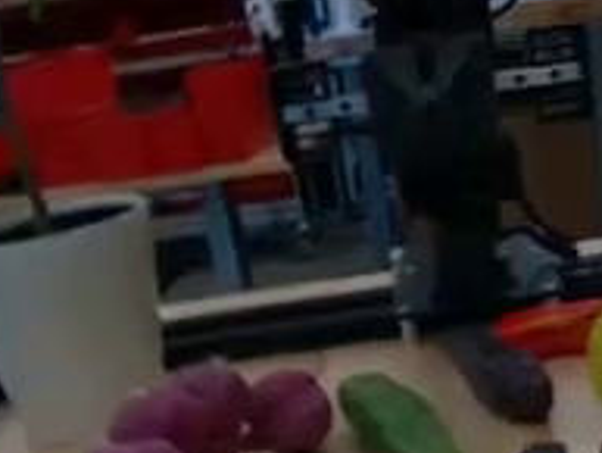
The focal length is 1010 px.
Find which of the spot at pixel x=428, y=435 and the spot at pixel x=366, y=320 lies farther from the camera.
The spot at pixel x=366, y=320
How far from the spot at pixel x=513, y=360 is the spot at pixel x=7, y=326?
316 mm
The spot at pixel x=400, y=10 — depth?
611 mm
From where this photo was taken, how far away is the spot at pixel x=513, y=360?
586 mm
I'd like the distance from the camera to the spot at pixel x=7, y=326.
673 mm
